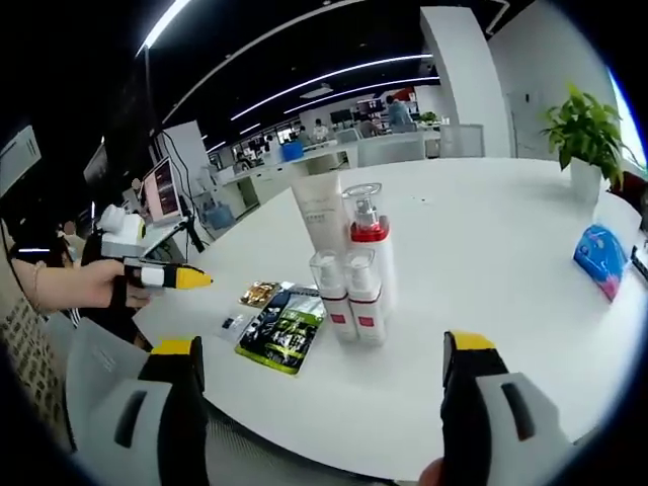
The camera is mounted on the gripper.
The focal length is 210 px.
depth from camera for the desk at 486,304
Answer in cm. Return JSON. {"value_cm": 20.8}
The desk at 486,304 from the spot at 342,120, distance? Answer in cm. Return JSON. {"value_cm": 544.8}
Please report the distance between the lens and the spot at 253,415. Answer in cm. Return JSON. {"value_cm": 17.3}
